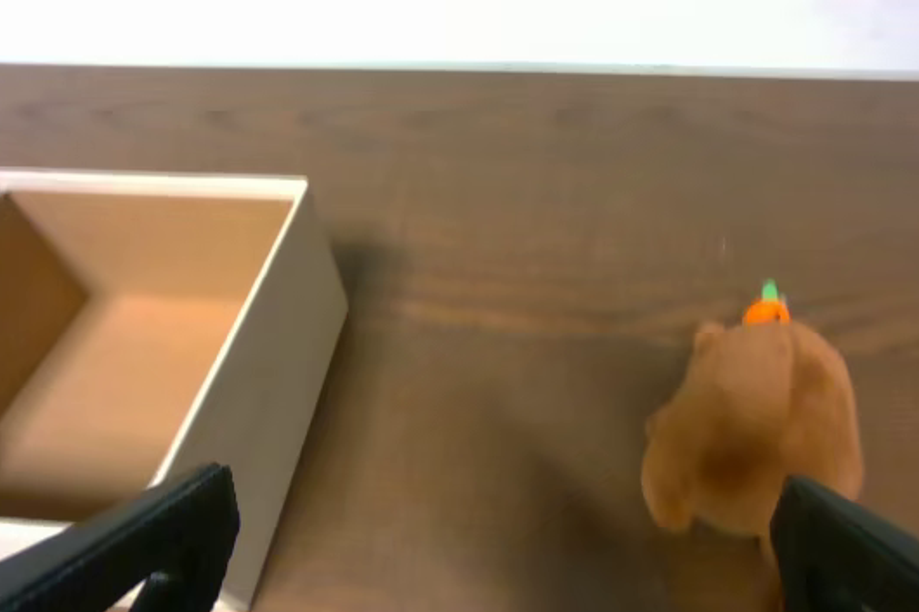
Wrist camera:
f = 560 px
[request] Does reaching the brown teddy bear mean moving the hand left or right? Reply in plain English.
[reply] Hmm, right.
[request] After going 0.3 meters forward, am I still short of the brown teddy bear?
[reply] No.
